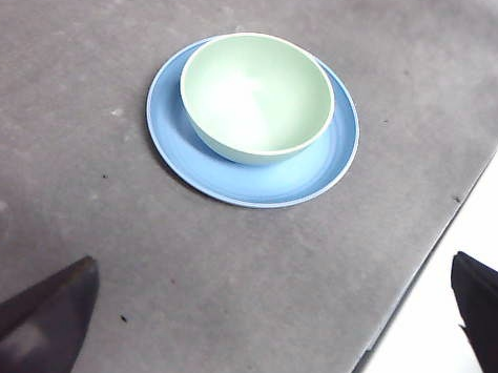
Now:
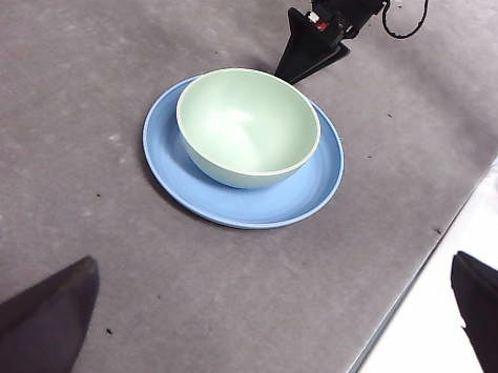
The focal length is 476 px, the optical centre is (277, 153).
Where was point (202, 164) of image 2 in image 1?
[210, 141]
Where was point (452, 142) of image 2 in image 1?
[473, 100]
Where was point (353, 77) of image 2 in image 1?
[367, 30]
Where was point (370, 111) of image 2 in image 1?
[386, 69]
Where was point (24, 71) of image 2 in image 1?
[16, 42]
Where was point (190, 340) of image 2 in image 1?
[206, 325]
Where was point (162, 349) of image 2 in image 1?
[179, 335]
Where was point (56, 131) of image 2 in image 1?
[55, 108]
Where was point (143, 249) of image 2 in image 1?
[154, 232]
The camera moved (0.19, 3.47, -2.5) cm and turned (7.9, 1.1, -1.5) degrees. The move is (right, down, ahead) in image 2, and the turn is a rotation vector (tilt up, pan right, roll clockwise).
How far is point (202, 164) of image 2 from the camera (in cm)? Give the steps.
Same point in image 1: (210, 141)
Lens distortion: small
Corrected for the turn = (210, 141) rotated by (-7.9, -1.1, 1.5) degrees = (200, 205)
Parallax in y = 205 - 164 = 41 px
Pixels from centre = 205 - 153 = 52 px
Depth = (focal length * move down - pixels from centre * move ahead) / parallax = (476 * 3.47 - 52 * (-2.5)) / 41 = (1651.72 - (-130)) / 41 = 1781.72 / 41 = 43.5 cm
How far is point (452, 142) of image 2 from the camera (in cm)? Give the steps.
Same point in image 1: (473, 100)
Lens distortion: small
Corrected for the turn = (473, 100) rotated by (-7.9, -1.1, 1.5) degrees = (462, 171)
Parallax in y = 171 - 142 = 29 px
Pixels from centre = 171 - 153 = 18 px
Depth = (focal length * move down - pixels from centre * move ahead) / parallax = (476 * 3.47 - 18 * (-2.5)) / 29 = (1651.72 - (-45)) / 29 = 1696.72 / 29 = 58.5 cm
